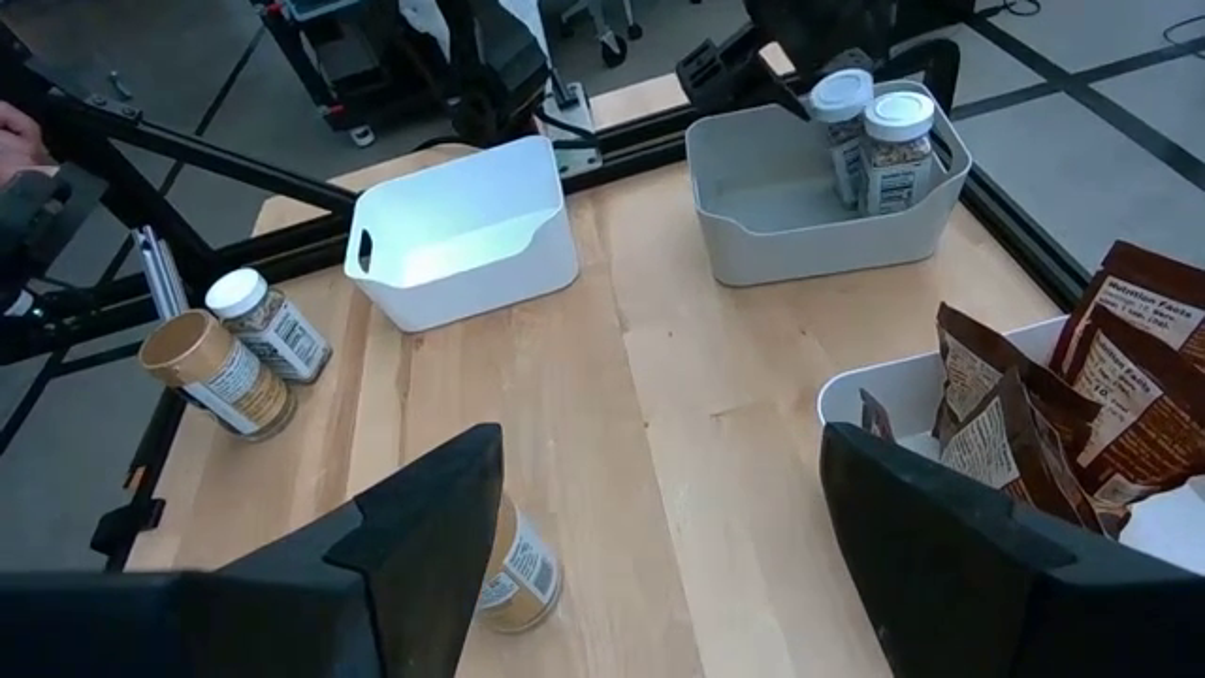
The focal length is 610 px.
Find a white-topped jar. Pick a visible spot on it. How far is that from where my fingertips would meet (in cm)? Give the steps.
Where the fingertips would meet: pixel (664, 445), depth: about 10.9 cm
White-topped jar: pixel (897, 115), depth: about 42.0 cm
Forward = object depth - fingertip depth = 42.0 - 10.9 = 31.1 cm
Right of the fingertips: about 19.3 cm
Down from the fingertips: about -17.6 cm
Distance = sqrt(forward^2 + right^2 + down^2) = sqrt(31.1^2 + 19.3^2 + (-17.6)^2) = 40.6 cm
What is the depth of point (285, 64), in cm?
357.5
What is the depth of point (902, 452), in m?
0.089
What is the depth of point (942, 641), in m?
0.073
